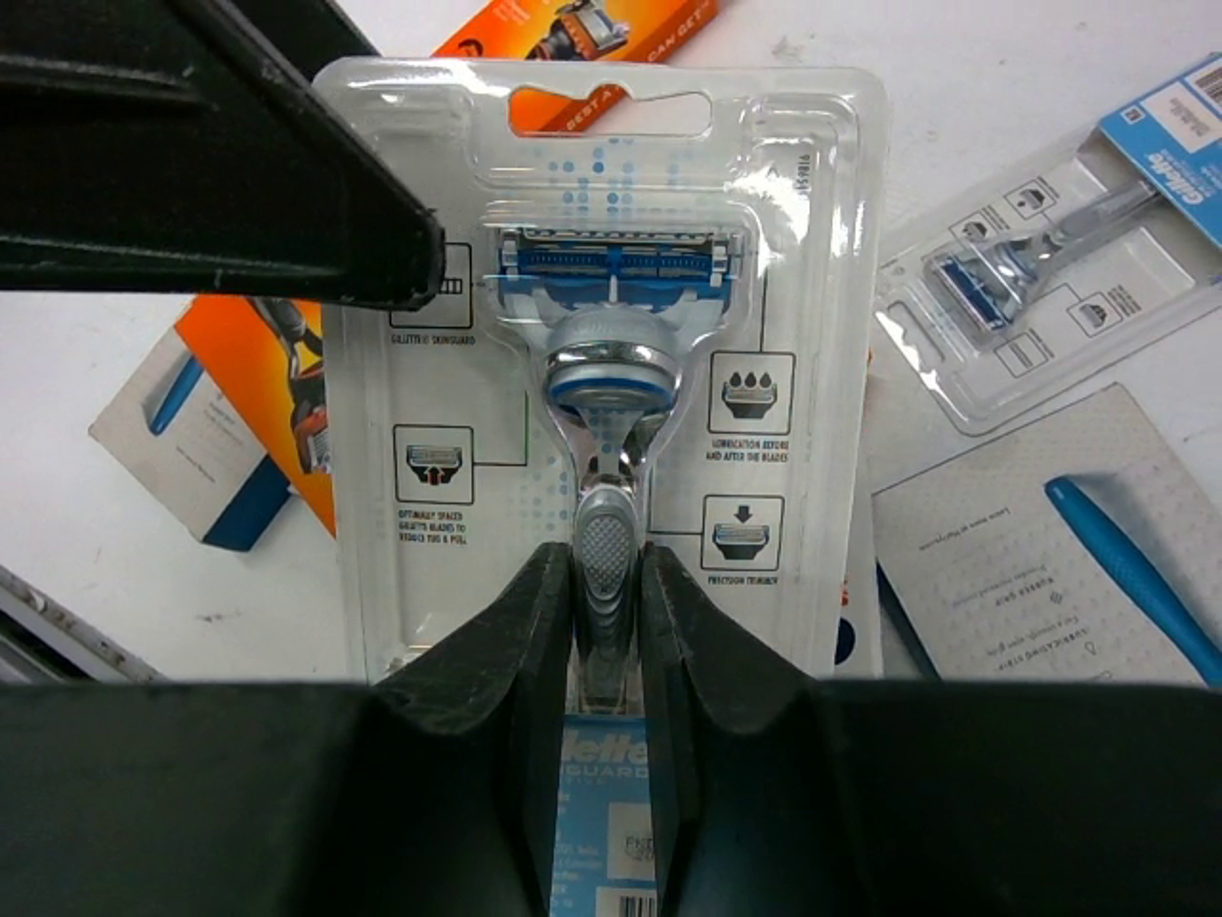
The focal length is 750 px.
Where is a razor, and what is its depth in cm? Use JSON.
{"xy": [613, 306], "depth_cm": 12.9}
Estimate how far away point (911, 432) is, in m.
0.33
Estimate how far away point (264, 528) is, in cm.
39.7
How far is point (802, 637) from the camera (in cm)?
15.2
